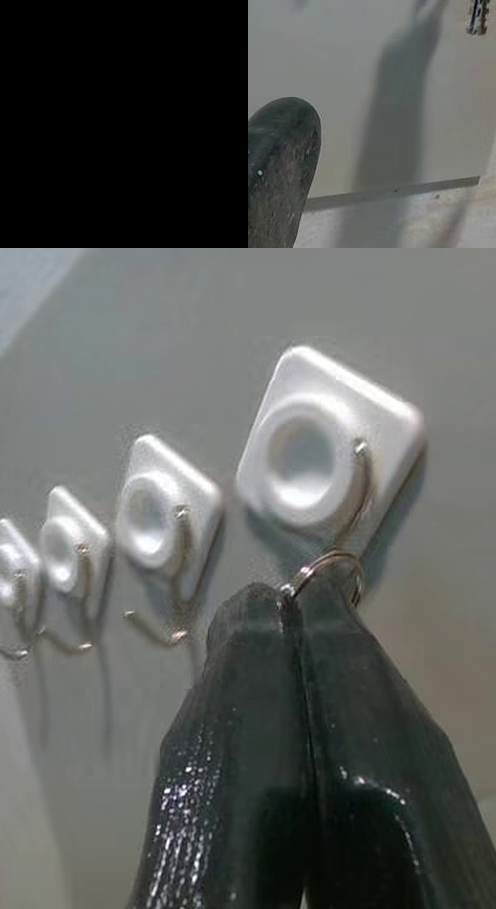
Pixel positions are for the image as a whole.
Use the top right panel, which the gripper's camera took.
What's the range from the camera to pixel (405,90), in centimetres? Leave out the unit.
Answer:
23.8
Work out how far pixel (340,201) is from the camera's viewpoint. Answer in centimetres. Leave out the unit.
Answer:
25.4
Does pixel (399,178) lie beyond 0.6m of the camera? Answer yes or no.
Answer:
no
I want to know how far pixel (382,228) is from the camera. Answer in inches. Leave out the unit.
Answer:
10.9
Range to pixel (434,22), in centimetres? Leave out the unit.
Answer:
22.6
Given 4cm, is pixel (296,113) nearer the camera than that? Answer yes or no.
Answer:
no
